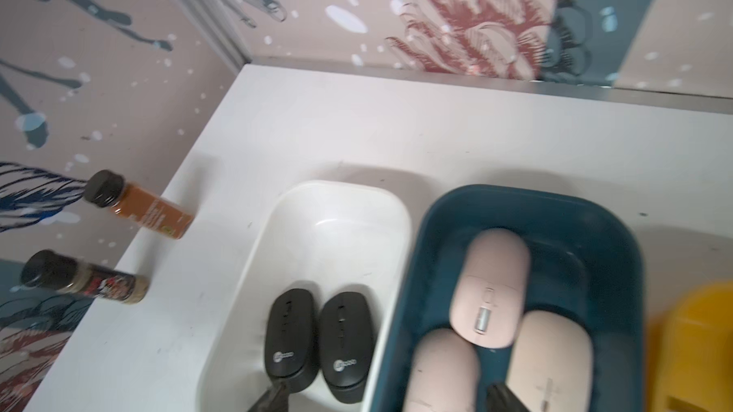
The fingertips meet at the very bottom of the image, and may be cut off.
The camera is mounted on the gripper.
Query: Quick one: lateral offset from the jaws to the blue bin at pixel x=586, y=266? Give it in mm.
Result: 180 mm right or so.
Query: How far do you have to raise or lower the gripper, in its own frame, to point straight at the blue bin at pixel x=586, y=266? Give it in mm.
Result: In the gripper's own frame, the vertical correction needed to align with the blue bin at pixel x=586, y=266 is 44 mm down.
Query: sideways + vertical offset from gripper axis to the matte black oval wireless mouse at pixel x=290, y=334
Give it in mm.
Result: You'd move 101 mm left and 120 mm down.
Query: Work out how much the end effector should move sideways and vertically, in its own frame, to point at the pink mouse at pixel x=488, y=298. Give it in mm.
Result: The gripper should go 87 mm right and 62 mm down.
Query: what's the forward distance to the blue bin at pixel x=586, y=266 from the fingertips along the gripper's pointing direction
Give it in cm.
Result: Approx. 15 cm.
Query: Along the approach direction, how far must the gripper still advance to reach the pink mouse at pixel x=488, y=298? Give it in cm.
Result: Something like 13 cm.
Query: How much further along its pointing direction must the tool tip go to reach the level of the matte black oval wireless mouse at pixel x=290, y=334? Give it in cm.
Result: 15 cm in the pointing direction.
